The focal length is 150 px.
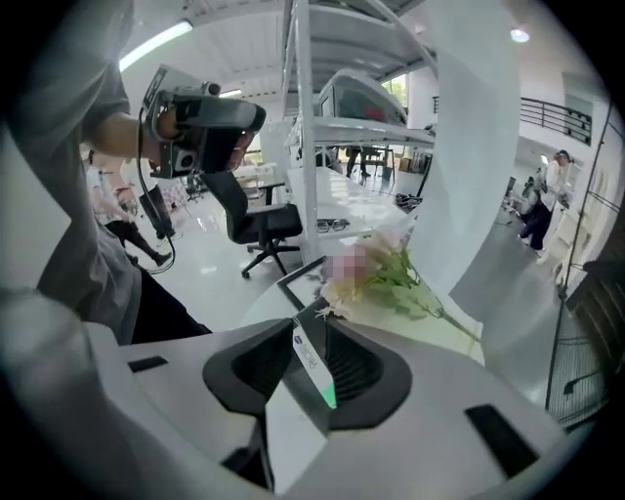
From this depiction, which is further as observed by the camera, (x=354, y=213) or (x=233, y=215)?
(x=233, y=215)

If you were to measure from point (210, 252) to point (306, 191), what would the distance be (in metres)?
1.678

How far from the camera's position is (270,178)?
195.7cm

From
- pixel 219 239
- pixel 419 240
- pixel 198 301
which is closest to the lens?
pixel 419 240

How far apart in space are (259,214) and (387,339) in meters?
0.850

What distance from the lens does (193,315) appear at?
975 mm

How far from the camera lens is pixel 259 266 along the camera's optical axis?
1396mm

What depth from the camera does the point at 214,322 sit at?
0.948 metres

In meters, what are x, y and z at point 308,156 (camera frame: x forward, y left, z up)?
(0.381, 0.013, 0.253)

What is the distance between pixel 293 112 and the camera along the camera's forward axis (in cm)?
134.3

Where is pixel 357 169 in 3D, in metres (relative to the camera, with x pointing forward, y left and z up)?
(3.476, -1.169, 1.974)

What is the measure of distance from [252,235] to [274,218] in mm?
208

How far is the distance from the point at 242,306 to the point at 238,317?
0.102 meters

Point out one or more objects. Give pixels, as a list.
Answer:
- package [313,365]

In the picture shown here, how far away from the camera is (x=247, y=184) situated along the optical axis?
1.893 m

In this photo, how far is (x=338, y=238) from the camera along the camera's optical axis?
0.623 metres

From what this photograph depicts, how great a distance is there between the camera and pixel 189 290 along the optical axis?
3.812 ft

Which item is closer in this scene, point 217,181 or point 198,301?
point 217,181
